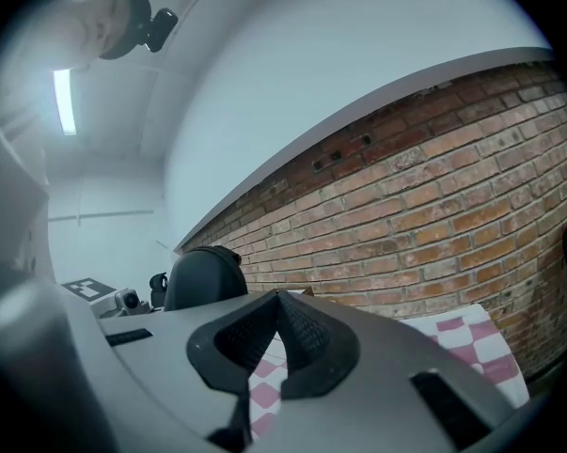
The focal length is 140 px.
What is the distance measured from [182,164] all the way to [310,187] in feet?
4.278

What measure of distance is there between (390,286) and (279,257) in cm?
47.4

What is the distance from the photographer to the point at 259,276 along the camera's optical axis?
0.791m

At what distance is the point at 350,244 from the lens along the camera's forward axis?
0.468 metres

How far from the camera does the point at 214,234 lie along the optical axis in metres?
1.092

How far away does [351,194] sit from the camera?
0.449 metres

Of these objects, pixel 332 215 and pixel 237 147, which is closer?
pixel 332 215

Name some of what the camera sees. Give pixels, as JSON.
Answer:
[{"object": "case", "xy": [204, 277]}]

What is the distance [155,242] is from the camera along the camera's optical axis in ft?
5.645

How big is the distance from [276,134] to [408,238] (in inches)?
21.46

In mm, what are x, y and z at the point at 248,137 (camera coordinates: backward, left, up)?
(-533, 147, 377)

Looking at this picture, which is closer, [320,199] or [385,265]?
[385,265]

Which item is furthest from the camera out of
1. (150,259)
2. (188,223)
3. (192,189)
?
(150,259)

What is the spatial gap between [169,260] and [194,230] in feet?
4.208

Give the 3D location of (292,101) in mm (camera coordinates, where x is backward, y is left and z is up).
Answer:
(-389, -33, 424)

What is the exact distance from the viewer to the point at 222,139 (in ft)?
2.167

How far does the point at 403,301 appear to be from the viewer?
0.359 metres

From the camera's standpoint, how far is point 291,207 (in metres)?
0.607
